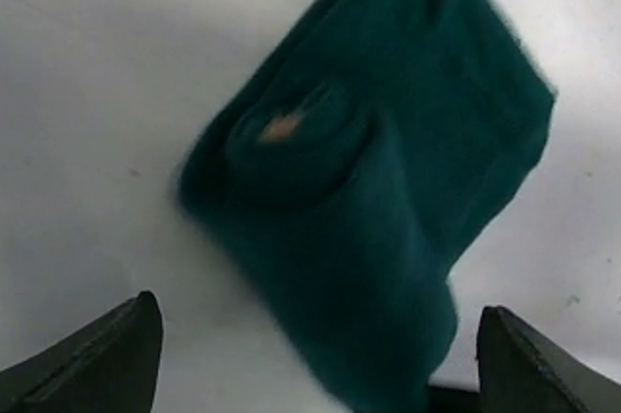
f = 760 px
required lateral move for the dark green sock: right
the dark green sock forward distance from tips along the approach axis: 4.7 centimetres
